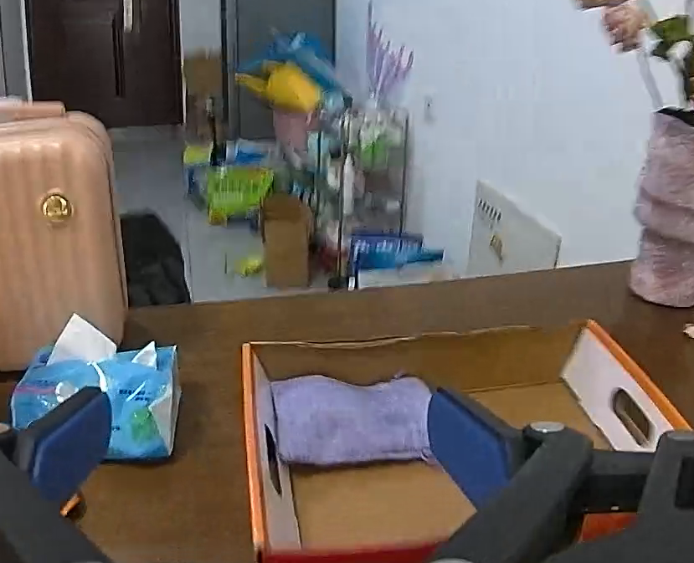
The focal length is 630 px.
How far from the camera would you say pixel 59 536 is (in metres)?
0.066

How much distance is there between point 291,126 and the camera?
109.85 inches

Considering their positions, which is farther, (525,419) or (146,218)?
(146,218)

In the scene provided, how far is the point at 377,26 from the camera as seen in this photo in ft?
7.901

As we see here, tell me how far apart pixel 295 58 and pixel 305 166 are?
0.490 metres

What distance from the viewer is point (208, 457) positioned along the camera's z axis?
0.494 m

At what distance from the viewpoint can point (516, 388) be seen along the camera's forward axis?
59.3 cm

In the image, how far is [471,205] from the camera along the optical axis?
71.45 inches

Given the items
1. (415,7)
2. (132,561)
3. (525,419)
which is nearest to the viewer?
(132,561)

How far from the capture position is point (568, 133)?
1305mm

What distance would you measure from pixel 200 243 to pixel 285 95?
2.503ft

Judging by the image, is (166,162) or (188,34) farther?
(188,34)

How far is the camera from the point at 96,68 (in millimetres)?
4240

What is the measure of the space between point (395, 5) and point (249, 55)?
0.989 meters

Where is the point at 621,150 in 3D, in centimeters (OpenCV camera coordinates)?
(55.2, -24.9, 114.2)

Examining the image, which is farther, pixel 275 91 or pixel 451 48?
pixel 275 91

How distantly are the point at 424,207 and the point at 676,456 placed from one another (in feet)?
6.857

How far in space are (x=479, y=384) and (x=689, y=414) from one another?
0.226 meters

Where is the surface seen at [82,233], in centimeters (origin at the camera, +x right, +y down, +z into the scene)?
(-23.0, -4.0, 51.2)

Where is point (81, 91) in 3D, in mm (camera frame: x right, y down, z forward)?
(-1992, -1436, 4280)

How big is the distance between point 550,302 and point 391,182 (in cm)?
160.1

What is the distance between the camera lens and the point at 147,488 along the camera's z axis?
45.3 centimetres

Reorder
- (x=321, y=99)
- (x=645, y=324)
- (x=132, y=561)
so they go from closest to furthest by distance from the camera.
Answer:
(x=132, y=561) → (x=645, y=324) → (x=321, y=99)
